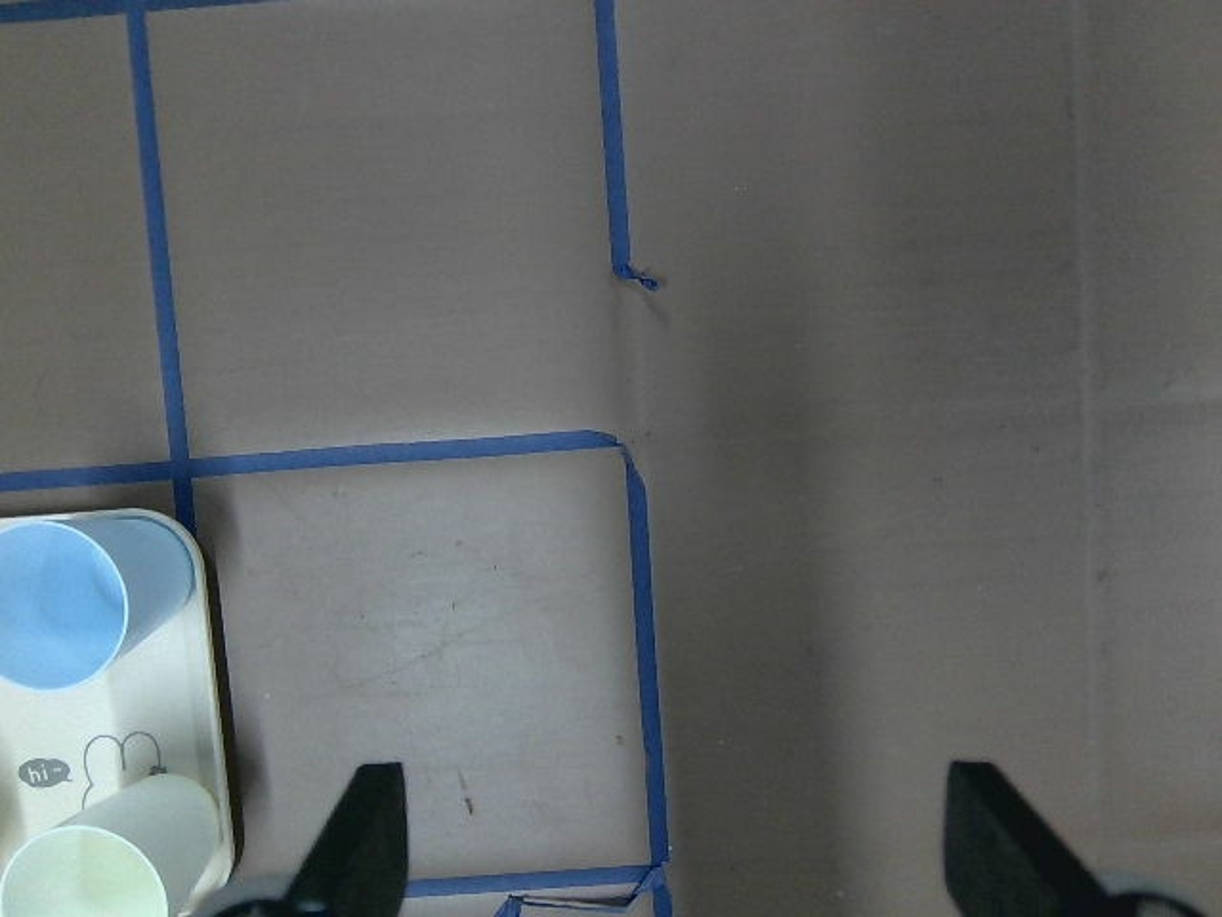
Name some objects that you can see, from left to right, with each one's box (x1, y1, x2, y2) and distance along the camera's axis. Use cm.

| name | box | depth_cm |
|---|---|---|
| light blue cup | [0, 516, 195, 692] | 46.0 |
| white tray | [0, 508, 235, 913] | 48.1 |

